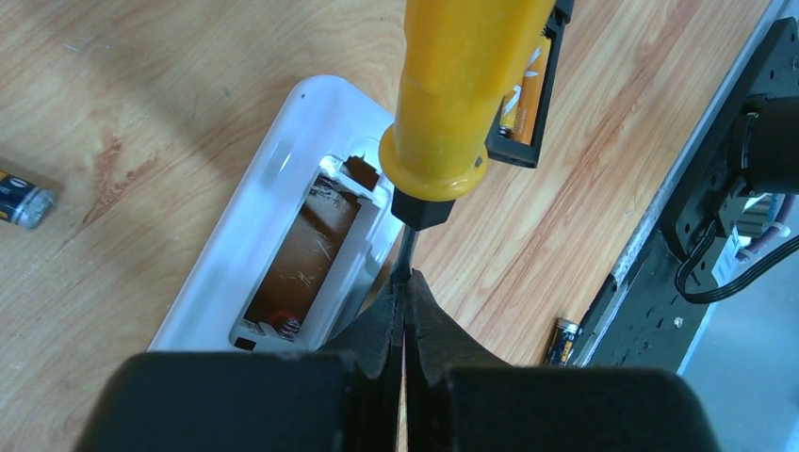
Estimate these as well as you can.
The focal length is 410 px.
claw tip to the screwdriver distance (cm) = 11.0
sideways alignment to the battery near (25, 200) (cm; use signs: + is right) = -8.2
